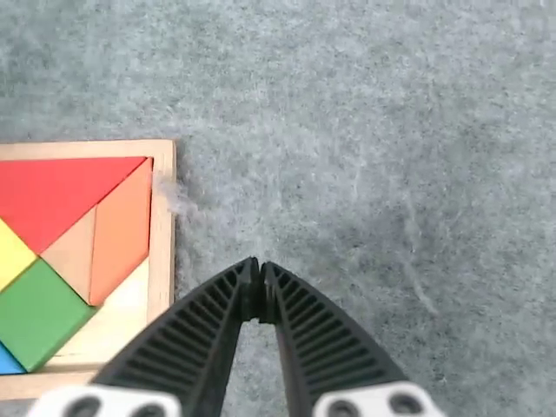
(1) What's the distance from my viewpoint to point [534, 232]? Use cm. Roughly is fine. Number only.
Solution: 20
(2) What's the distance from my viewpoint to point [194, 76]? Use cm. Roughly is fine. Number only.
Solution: 23
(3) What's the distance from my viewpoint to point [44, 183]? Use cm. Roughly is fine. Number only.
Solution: 21
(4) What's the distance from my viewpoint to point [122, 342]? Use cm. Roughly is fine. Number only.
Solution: 19
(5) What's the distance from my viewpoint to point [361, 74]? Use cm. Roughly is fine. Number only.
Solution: 23
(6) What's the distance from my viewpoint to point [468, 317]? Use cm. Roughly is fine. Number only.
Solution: 19
